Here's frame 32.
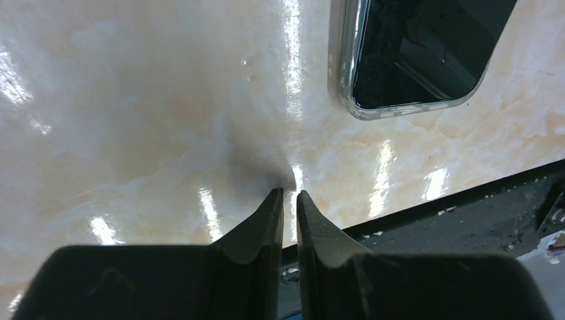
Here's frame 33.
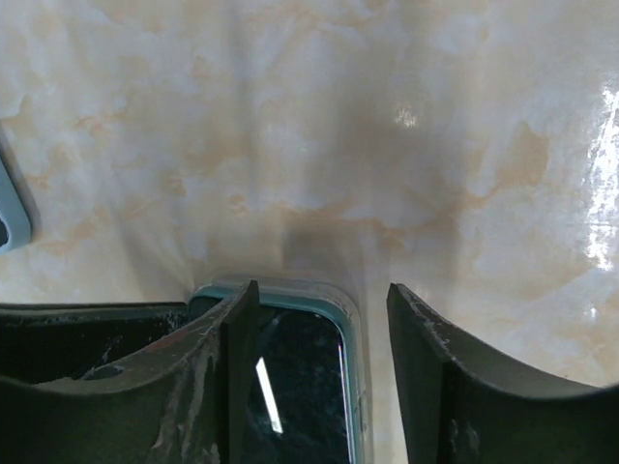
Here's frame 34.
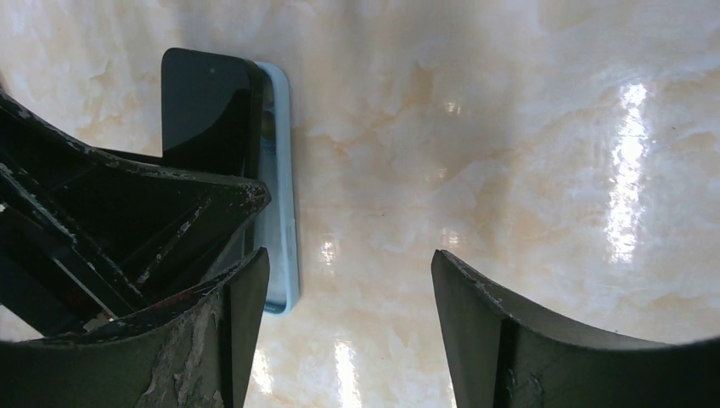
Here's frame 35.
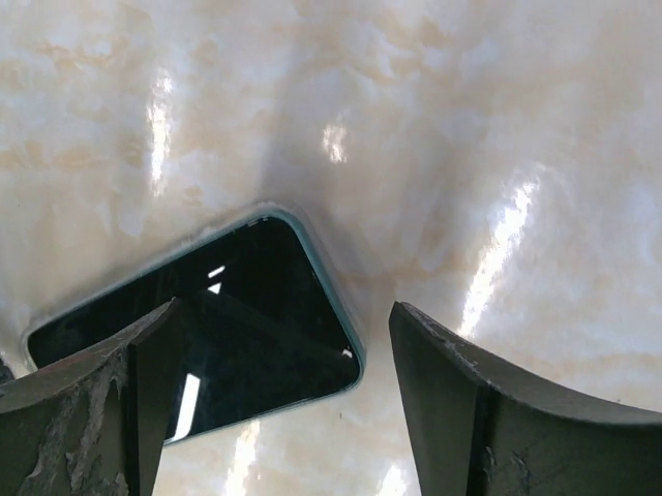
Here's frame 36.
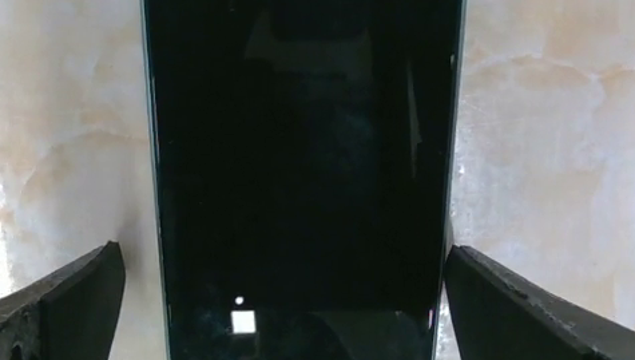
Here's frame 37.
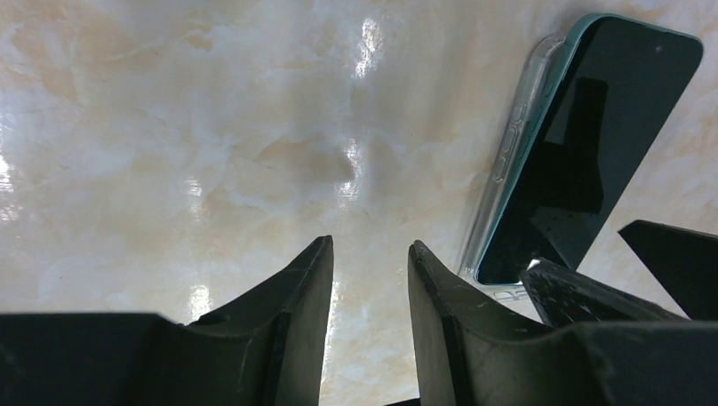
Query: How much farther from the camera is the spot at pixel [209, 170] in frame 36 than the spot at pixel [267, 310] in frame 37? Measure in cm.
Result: 5.8
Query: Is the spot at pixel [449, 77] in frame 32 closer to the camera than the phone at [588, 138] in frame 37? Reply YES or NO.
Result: YES
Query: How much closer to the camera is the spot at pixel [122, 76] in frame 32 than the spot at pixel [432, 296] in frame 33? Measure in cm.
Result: 5.8
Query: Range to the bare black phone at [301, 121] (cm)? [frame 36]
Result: 13.7
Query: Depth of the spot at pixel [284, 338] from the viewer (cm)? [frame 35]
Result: 17.0
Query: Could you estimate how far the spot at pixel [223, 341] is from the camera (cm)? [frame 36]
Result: 15.3
